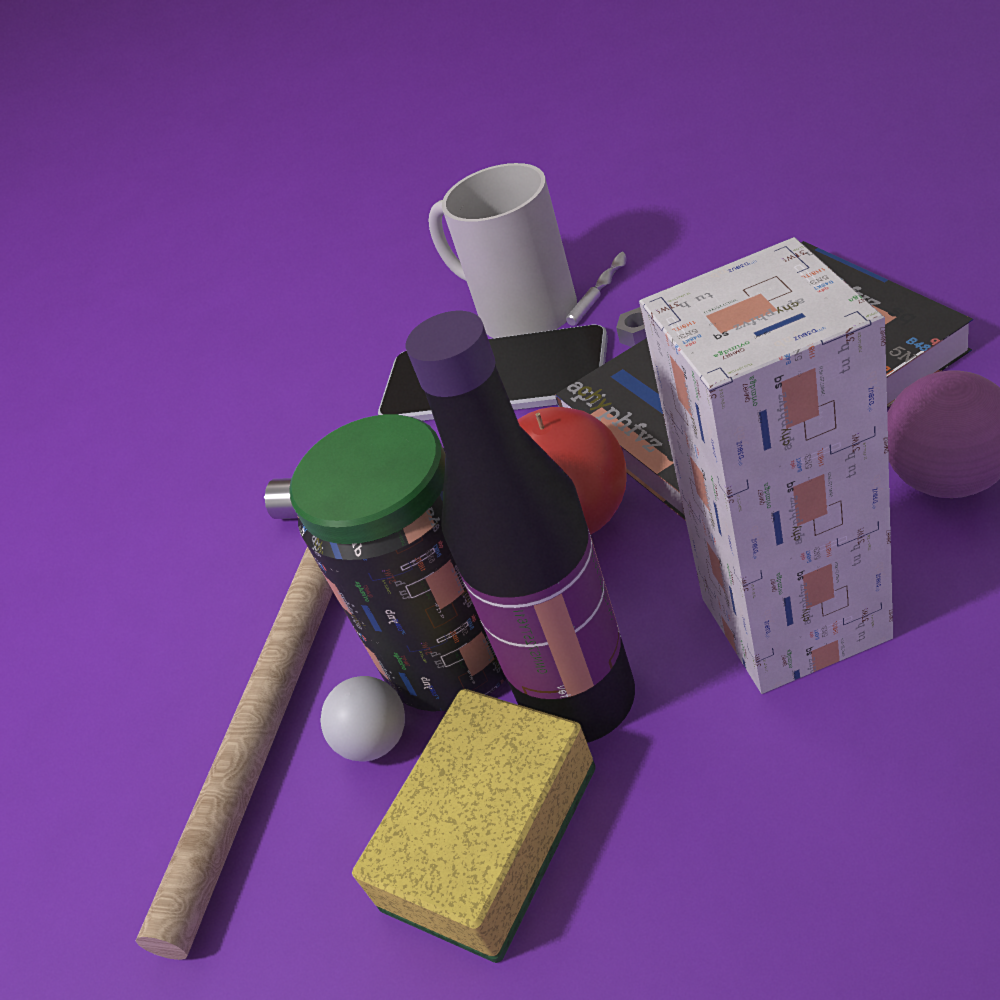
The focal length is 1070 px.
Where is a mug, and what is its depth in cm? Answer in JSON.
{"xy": [507, 249], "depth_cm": 73.1}
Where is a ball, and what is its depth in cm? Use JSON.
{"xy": [946, 434], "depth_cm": 53.4}
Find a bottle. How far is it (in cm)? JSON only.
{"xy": [520, 537], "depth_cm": 43.4}
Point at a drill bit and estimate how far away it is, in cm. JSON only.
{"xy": [595, 291], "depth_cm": 79.0}
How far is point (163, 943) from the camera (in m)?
0.491
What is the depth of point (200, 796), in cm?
53.9
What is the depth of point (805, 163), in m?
0.853
